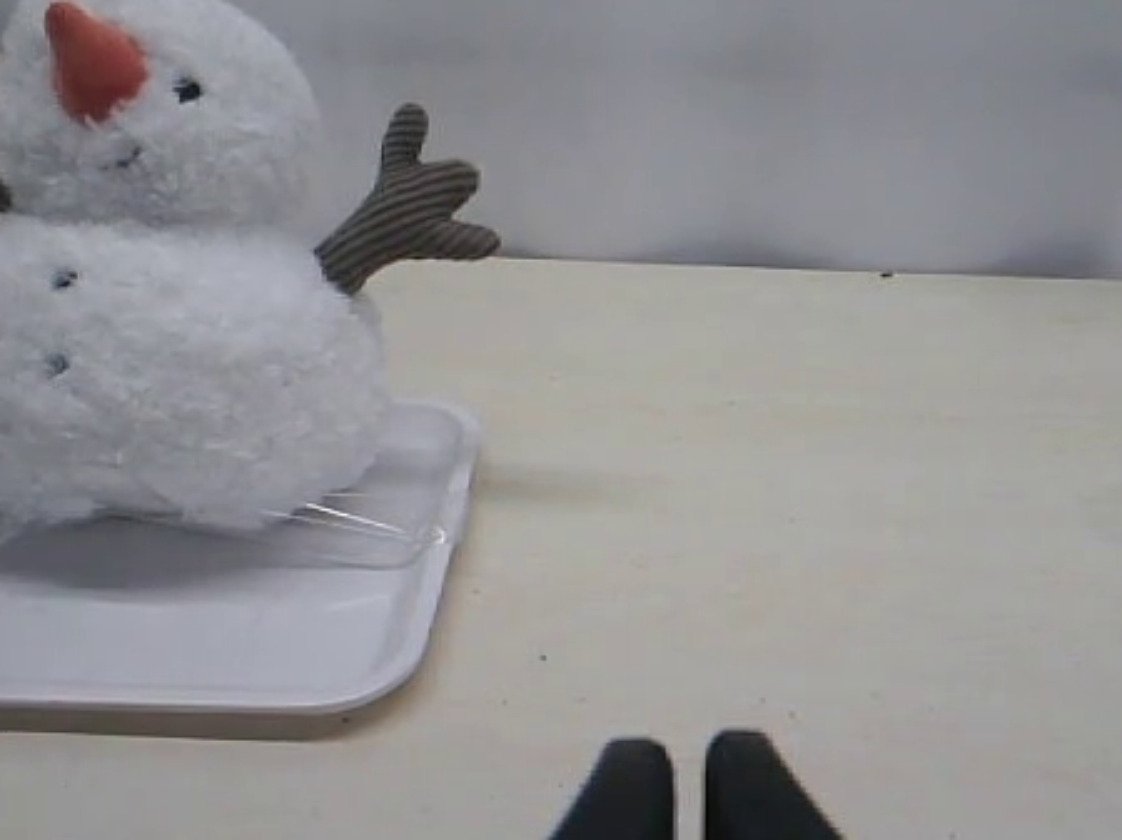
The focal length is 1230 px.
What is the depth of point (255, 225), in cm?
41.3
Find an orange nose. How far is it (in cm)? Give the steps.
Location: (100, 66)
Edges: (56, 64), (140, 51)
Span in the image = √((140 − 56)² + (64 − 51)²) = 85 px
Actual span ≈ 2.5 cm
Distance = focal length × actual span / span in the image = 1230 × 2.5 / 85 = 36.2 cm
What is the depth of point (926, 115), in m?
0.676
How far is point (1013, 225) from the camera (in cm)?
70.9
